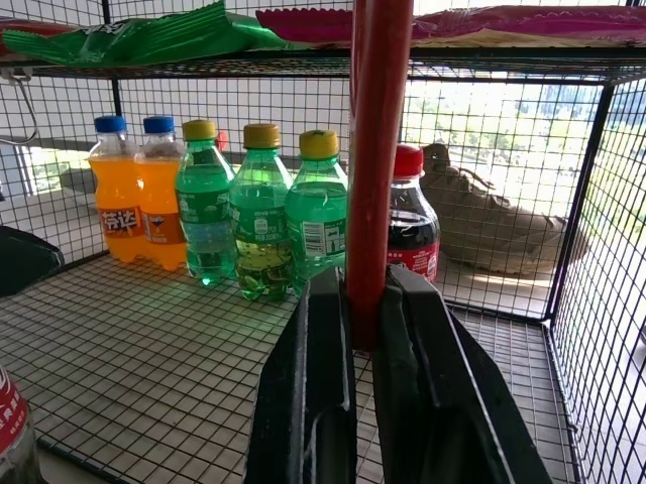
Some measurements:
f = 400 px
1. camera to the handle at pixel (378, 152) distance pls
I need it in metres. A rough figure will do. Number only.
0.07
2. The handle at pixel (378, 152) to the surface at (33, 239), how far in metres? A rough figure will do. Number only.
0.15
3. From where this photo was taken, how far away is the surface at (318, 184) in metres? A rough figure will do. Number only.
0.31
4. depth of the surface at (367, 146)
I need it in metres. A rough figure will do. Number only.
0.07
